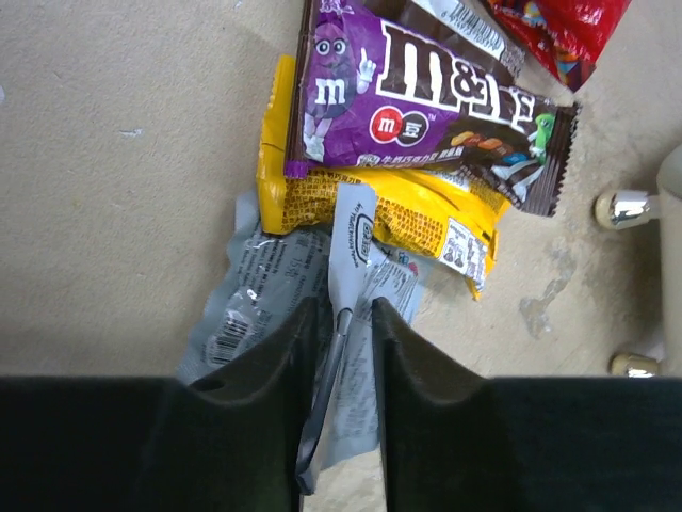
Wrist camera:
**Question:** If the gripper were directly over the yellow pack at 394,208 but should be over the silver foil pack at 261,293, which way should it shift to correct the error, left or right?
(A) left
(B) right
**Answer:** A

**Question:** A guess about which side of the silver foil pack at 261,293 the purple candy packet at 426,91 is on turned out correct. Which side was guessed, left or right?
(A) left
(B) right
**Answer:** B

